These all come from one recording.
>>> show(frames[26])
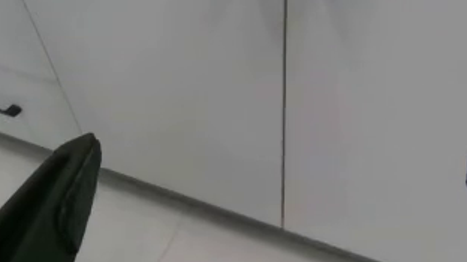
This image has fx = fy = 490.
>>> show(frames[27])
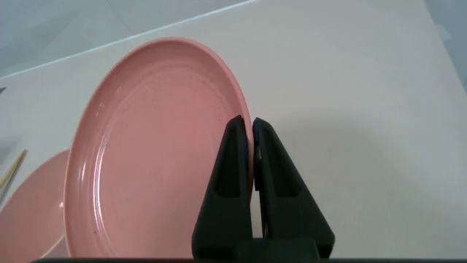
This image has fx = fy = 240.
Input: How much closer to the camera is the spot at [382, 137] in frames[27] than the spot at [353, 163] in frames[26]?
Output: 40.8 cm
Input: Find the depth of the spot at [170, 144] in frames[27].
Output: 15.9 cm
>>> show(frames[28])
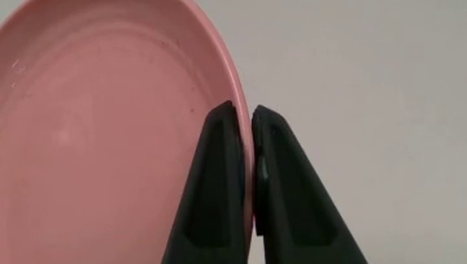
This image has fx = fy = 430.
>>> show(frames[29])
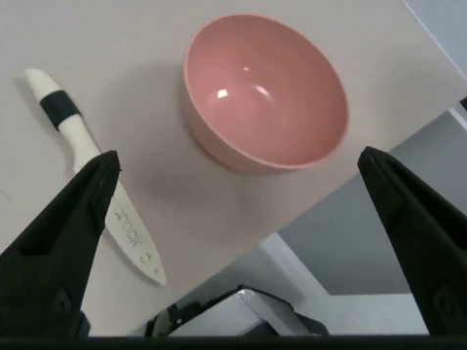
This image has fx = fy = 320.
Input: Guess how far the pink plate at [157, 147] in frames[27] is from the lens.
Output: 16.4 cm
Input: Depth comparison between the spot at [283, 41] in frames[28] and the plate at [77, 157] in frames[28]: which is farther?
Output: The spot at [283, 41] in frames[28]
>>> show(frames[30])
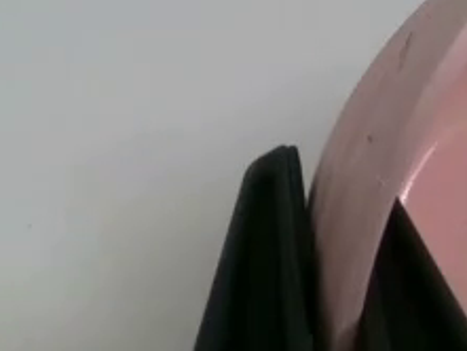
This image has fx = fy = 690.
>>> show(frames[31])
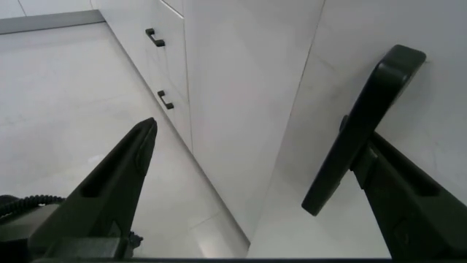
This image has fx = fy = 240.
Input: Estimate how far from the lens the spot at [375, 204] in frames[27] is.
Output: 19.7 cm
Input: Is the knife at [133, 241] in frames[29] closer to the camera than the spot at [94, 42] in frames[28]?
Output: No
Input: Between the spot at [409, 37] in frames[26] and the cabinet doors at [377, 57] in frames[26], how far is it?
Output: 4.0 cm
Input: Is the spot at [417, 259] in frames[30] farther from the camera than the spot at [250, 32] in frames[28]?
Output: No
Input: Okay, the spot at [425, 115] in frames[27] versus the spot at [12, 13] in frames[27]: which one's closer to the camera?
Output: The spot at [425, 115] in frames[27]
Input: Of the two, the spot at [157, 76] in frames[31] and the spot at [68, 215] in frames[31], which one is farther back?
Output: The spot at [157, 76] in frames[31]
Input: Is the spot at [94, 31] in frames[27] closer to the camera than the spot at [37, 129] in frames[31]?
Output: Yes
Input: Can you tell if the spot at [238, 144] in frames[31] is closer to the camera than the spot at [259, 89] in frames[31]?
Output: No
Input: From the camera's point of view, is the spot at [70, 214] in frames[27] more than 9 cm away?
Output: Yes
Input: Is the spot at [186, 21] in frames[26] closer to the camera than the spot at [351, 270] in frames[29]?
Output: Yes
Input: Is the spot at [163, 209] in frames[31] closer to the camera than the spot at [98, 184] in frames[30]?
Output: No
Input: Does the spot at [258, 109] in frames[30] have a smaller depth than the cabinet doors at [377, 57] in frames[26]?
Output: Yes
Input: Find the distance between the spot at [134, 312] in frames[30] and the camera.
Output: 28.2 cm
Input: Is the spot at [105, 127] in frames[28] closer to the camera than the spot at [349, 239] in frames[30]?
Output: No
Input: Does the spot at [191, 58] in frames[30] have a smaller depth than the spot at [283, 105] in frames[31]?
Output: No
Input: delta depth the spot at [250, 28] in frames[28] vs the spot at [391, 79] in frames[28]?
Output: 14.2 cm
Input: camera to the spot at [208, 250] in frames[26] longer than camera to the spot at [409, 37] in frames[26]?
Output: Yes
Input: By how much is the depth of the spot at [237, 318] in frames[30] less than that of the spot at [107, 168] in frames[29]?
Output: 2.9 cm
